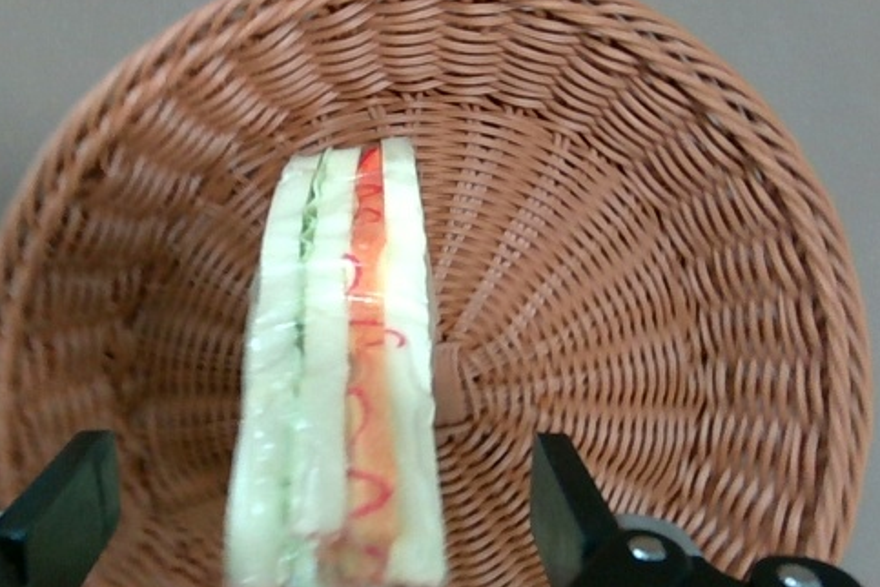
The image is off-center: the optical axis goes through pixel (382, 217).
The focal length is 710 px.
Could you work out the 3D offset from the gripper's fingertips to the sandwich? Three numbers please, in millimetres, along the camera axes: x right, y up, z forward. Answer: (2, 13, 16)
